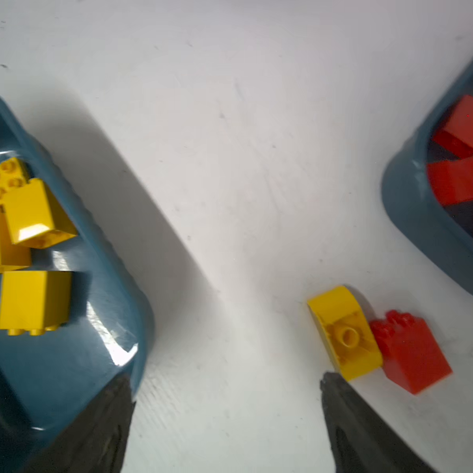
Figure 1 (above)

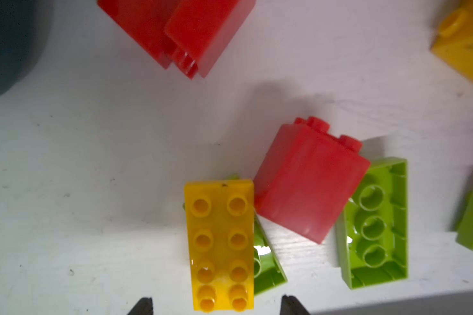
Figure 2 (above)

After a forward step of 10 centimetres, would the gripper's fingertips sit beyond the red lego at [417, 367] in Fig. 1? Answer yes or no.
yes
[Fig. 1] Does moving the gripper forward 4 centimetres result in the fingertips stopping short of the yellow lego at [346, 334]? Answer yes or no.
yes
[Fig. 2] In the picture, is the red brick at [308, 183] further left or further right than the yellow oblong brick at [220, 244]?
right
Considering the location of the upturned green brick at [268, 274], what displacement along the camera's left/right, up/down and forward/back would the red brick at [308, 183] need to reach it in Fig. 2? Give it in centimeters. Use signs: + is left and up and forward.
0.8, -4.8, 3.7
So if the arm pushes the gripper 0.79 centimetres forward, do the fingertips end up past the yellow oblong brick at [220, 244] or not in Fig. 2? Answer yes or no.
no
